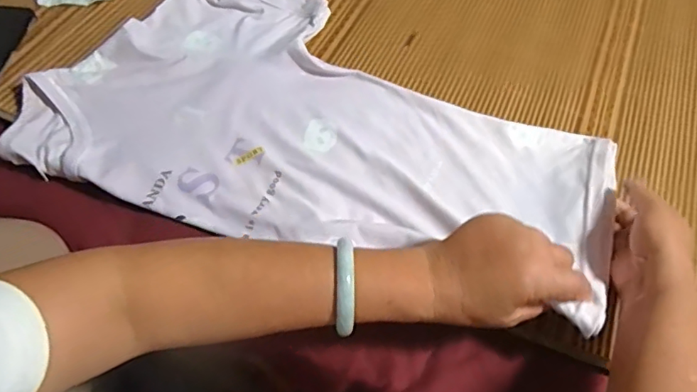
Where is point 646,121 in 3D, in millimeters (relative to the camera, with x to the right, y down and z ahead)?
(368, -92, 601)

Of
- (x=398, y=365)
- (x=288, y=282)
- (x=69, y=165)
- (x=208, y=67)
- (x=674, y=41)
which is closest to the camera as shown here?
(x=288, y=282)

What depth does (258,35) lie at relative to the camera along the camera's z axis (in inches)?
25.36

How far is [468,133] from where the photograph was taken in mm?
566

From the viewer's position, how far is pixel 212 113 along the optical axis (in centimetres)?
57.8

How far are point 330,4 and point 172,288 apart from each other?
0.461m

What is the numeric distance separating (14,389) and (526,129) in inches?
19.89

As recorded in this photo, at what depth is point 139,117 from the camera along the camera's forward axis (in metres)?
0.566

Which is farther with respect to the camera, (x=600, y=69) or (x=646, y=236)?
(x=600, y=69)

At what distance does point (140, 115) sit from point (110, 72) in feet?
0.254

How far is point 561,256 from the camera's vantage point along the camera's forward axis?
0.393 meters

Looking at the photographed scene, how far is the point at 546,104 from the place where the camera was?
0.616 m

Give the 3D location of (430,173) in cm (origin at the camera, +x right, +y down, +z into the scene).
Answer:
(8.9, -2.4, 54.2)

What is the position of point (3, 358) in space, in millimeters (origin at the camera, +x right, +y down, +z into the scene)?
(-176, 83, 284)

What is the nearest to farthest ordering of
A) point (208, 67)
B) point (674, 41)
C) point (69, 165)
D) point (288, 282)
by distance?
point (288, 282), point (69, 165), point (208, 67), point (674, 41)

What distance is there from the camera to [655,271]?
0.390 meters

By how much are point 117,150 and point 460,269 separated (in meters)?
0.369

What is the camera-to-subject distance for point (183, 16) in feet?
2.135

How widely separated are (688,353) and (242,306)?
12.13 inches

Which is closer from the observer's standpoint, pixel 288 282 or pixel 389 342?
pixel 288 282

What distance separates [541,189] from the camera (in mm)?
521

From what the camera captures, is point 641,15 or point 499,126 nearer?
point 499,126

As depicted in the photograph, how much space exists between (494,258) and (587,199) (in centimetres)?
17.9
